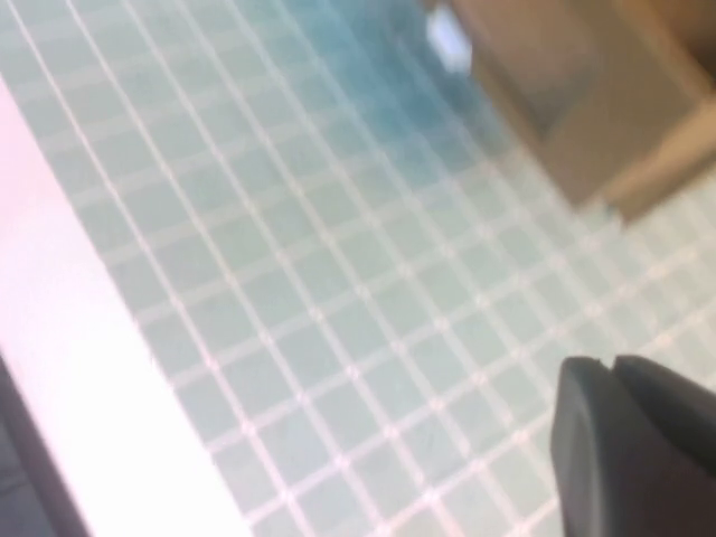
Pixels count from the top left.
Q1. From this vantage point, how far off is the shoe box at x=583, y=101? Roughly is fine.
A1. About 0.35 m

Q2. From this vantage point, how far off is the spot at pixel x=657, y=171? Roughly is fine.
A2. About 0.39 m

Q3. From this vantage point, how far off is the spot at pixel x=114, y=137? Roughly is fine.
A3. About 0.47 m

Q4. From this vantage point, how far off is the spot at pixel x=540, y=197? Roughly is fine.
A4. About 0.54 m

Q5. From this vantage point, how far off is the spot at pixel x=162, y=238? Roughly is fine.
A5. About 0.44 m

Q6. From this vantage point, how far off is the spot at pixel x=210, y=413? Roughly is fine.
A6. About 0.41 m

